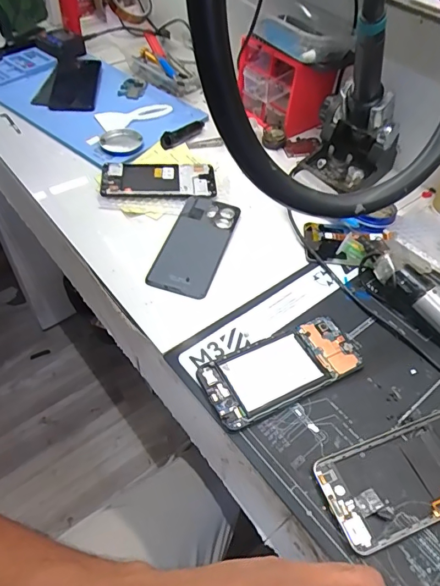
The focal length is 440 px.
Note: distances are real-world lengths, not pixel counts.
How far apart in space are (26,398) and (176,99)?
89.3 cm

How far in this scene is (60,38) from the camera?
2.531 ft

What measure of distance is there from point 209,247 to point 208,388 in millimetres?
187

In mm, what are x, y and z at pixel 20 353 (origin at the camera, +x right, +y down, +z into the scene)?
(-570, 173, 1254)

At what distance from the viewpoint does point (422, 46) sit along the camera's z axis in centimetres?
53.3

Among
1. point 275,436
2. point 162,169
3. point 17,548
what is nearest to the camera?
point 17,548

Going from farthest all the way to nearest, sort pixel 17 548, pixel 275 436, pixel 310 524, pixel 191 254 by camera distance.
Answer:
pixel 191 254 → pixel 275 436 → pixel 310 524 → pixel 17 548

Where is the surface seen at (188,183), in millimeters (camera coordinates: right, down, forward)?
(-44, -151, 607)

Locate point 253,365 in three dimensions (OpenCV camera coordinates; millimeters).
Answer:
(33, 73, 438)

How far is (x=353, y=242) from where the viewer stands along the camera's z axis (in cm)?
53.4

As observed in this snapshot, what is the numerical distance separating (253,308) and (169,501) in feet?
0.978

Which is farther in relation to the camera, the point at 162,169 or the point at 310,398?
the point at 162,169

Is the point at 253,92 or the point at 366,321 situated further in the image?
the point at 253,92

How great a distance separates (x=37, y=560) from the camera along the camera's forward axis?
28.1 cm

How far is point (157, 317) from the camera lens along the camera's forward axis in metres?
1.147

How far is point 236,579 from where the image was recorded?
241mm

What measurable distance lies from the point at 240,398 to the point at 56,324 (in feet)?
3.349

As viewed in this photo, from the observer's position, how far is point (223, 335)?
46.1 cm

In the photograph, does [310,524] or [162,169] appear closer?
[310,524]

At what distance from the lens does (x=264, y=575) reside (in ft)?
0.775

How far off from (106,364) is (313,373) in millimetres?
954

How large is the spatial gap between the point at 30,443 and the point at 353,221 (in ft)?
3.174

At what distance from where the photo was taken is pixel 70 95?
2.764 ft
